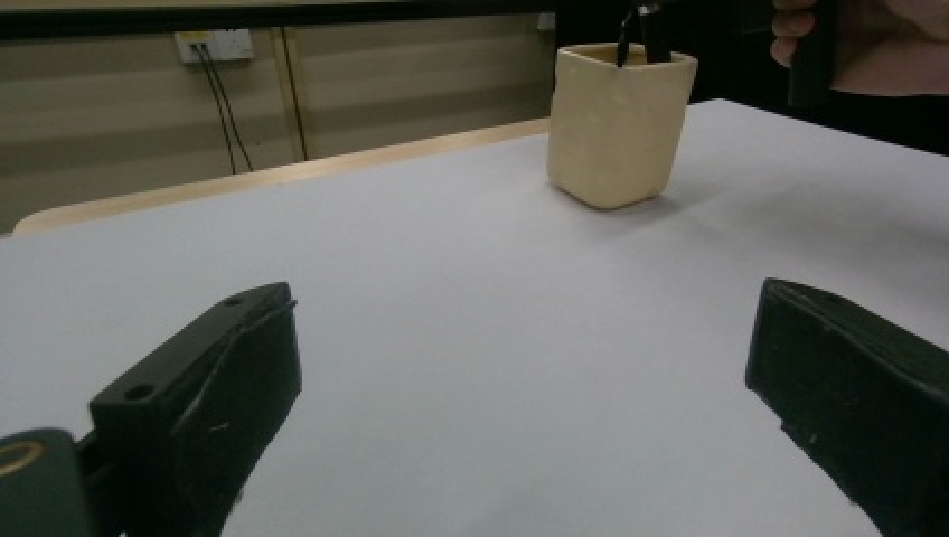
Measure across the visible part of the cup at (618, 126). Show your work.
Real size ≈ 9.8 cm
Edge pixels: (551, 114), (678, 138)
Size in pixels = √((678 − 551)² + (138 − 114)²) = 129 px
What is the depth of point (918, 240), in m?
0.351
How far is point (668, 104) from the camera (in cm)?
34.4
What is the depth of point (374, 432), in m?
0.207
